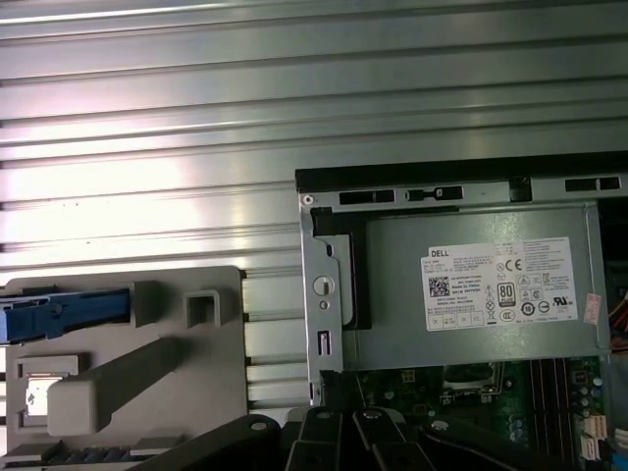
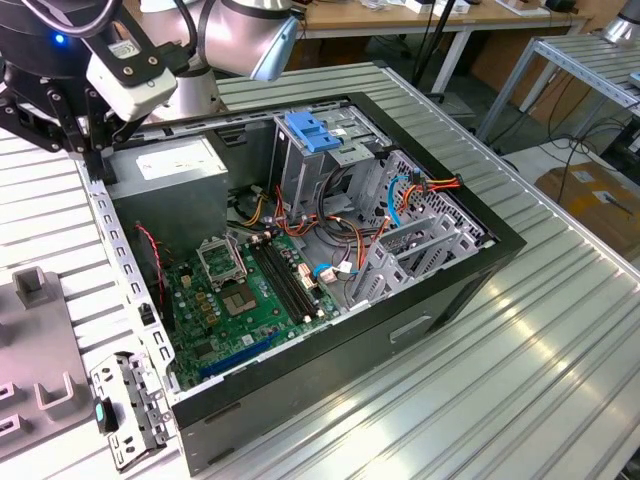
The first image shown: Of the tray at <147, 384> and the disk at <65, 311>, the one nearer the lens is the disk.
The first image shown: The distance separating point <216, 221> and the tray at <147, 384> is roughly 14.8 cm.
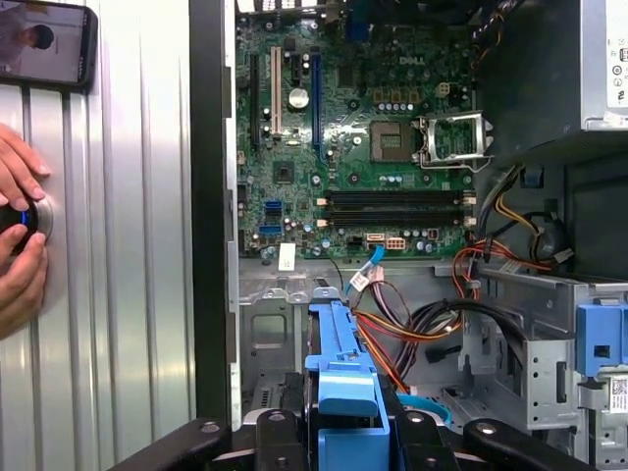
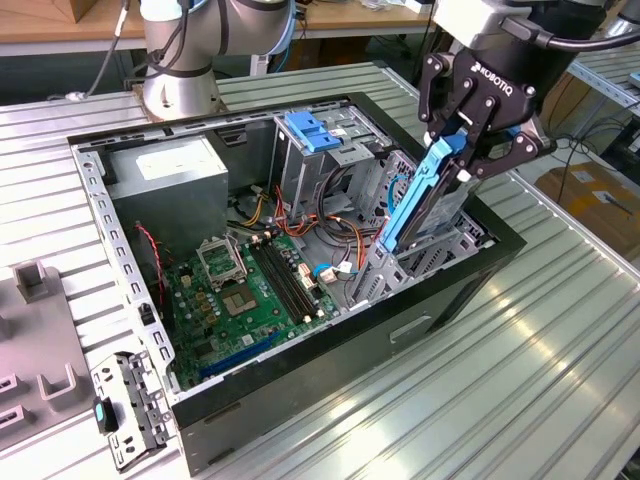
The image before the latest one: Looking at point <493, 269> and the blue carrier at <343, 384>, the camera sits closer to the blue carrier at <343, 384>.
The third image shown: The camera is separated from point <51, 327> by 39.9 cm.
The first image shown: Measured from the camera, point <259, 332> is 35.4 cm away.
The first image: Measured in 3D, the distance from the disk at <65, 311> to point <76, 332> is 13.2 cm.
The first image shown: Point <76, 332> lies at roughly 34.6 cm from the camera.
